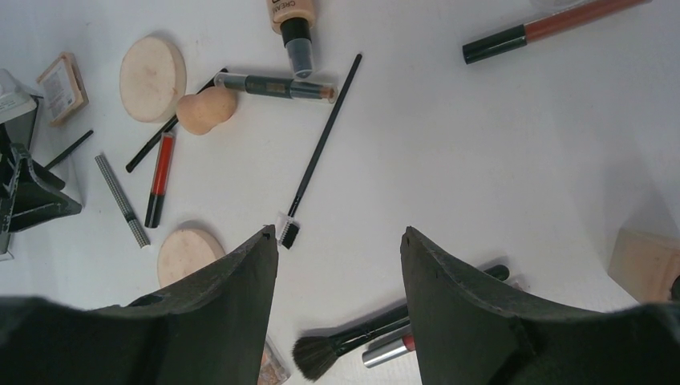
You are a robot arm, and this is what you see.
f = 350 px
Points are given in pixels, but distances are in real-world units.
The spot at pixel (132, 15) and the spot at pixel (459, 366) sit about forty-seven centimetres from each other.
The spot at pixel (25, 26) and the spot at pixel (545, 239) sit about sixty-seven centimetres from each other.
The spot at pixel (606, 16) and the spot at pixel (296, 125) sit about twenty-three centimetres from each other.
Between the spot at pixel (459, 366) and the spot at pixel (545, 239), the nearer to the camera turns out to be the spot at pixel (459, 366).
